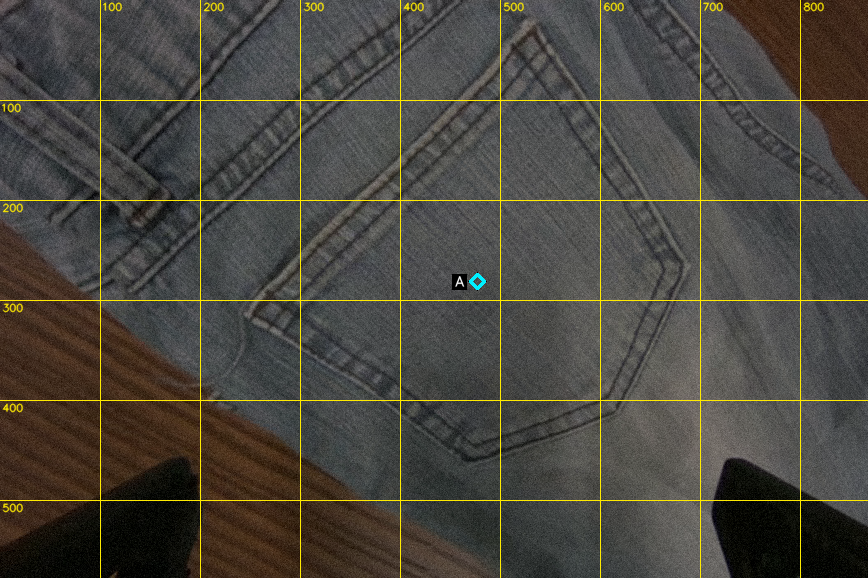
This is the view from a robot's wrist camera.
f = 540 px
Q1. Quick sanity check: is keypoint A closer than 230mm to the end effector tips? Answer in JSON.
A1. {"result": true}

